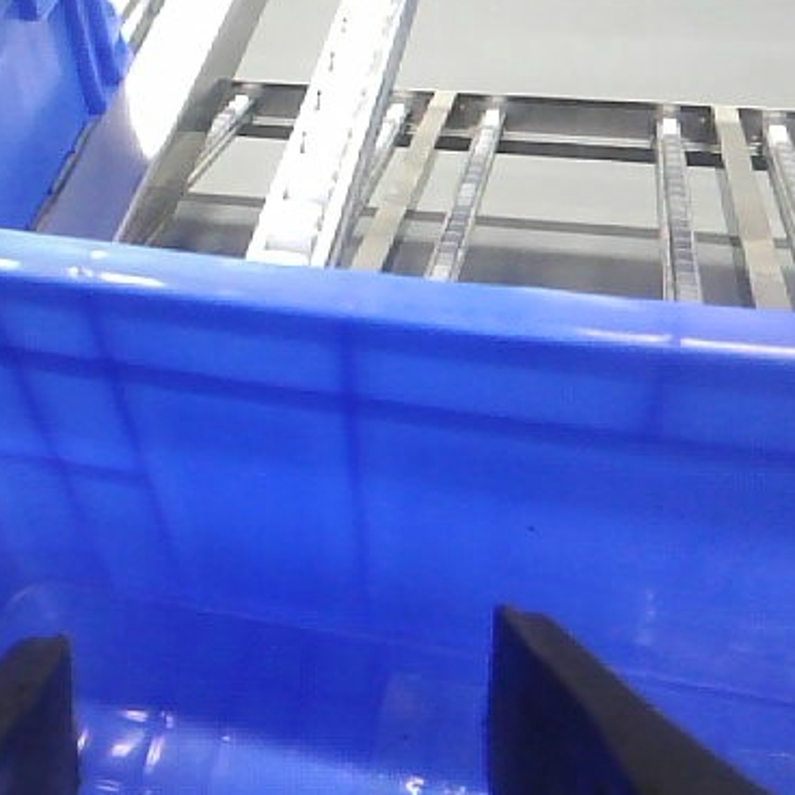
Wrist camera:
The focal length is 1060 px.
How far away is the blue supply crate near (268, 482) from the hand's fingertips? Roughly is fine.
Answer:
18 centimetres.
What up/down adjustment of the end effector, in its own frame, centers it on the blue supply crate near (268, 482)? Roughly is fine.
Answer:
Down 5 centimetres.
